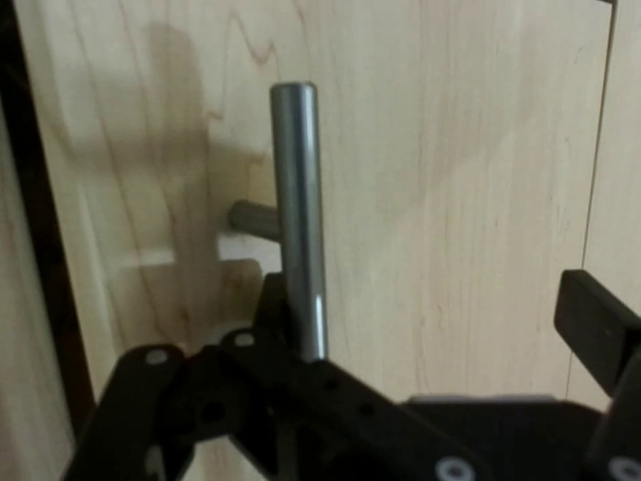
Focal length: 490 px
Range to the spot at pixel (286, 448)? It's about 9.9 centimeters away.
The vertical brushed-steel bar handle @ (298, 201) and the spot at pixel (499, 428): which of them is farther from the lens? The vertical brushed-steel bar handle @ (298, 201).
Figure out whether the spot at pixel (548, 232) or the spot at pixel (622, 351) is nearer the camera. I'd say the spot at pixel (622, 351).
When you look at this photo, can you tell me which of the two, the spot at pixel (410, 180) or the spot at pixel (481, 212), is positioned farther away from the camera that took it? Probably the spot at pixel (481, 212).
Distance from the spot at pixel (286, 448) to the spot at pixel (410, 180)? Estimated: 17.3 centimeters.
How far does the spot at pixel (553, 407) lie from the point of view of this shot? Roughly 9.4 centimeters.
